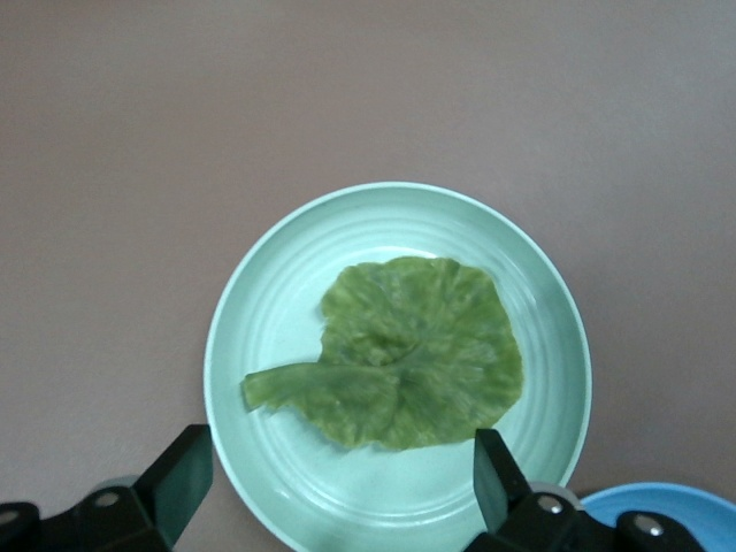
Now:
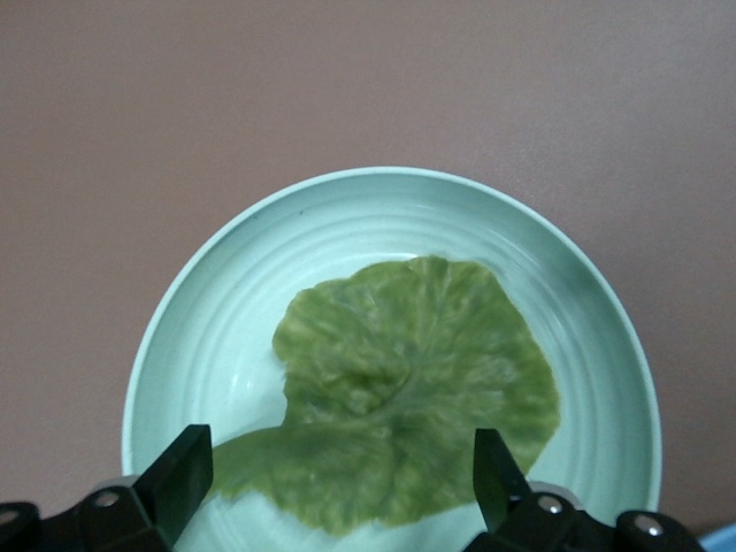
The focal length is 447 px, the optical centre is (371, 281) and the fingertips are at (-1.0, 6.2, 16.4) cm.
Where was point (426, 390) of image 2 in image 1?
[427, 357]
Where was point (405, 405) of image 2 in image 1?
[411, 364]
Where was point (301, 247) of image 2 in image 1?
[351, 233]
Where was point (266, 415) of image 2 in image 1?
[305, 355]
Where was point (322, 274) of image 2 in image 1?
[363, 256]
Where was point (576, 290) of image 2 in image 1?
[551, 304]
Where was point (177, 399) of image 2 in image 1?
[242, 331]
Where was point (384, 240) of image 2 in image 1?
[414, 240]
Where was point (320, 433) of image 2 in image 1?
[348, 372]
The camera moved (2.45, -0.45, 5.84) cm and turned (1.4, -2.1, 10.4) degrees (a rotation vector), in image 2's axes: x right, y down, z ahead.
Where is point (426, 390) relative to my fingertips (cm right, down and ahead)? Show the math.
Same point in image 1: (427, 357)
Lens distortion: small
With the camera's turn undone = (427, 357) rotated by (-1.4, 2.1, -10.4) degrees = (458, 356)
Disparity in y = 356 - 390 = -34 px
Pixels from centre = 356 - 281 = 75 px
Depth = (focal length · move down - pixels from centre · move ahead) / disparity = (447 · (-0.45) - 75 · 5.84) / (-34) = (-201.15 - 438) / (-34) = -639.15 / (-34) = 18.8 cm
Right of the camera = (x - centre x) · depth / focal length = (426 - 371) · 18.8 / 447 = 2.3 cm
Down from the camera = (y - centre y) · depth / focal length = (390 - 281) · 18.8 / 447 = 4.6 cm
Offset = (right, down, depth) - fingertips = (2.3, 4.6, 18.8) - (-1.0, 6.2, 16.4) = (3.3, -1.6, 2.4) cm
Between the fingers? no
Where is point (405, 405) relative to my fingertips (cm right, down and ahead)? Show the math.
Same point in image 1: (411, 364)
Lens distortion: small
With the camera's turn undone = (411, 364) rotated by (-1.4, 2.1, -10.4) degrees = (443, 366)
Disparity in y = 366 - 405 = -39 px
Pixels from centre = 366 - 281 = 85 px
Depth = (focal length · move down - pixels from centre · move ahead) / disparity = (447 · (-0.45) - 85 · 5.84) / (-39) = (-201.15 - 496.4) / (-39) = -697.55 / (-39) = 17.9 cm
Right of the camera = (x - centre x) · depth / focal length = (405 - 371) · 17.9 / 447 = 1.4 cm
Down from the camera = (y - centre y) · depth / focal length = (405 - 281) · 17.9 / 447 = 5.0 cm
Offset = (right, down, depth) - fingertips = (1.4, 5.0, 17.9) - (-1.0, 6.2, 16.4) = (2.4, -1.2, 1.5) cm
Between the fingers? no
